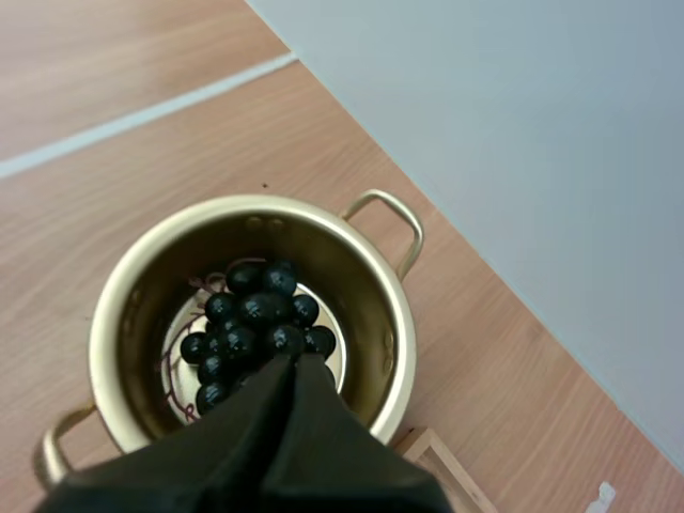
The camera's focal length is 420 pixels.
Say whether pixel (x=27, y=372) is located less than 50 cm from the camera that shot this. Yep.
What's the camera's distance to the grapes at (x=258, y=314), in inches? 8.2
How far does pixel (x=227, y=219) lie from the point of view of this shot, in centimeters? 23.6
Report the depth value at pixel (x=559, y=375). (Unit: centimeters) 32.9
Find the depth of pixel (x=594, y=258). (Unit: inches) 10.9
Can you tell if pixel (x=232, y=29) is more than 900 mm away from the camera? Nope.
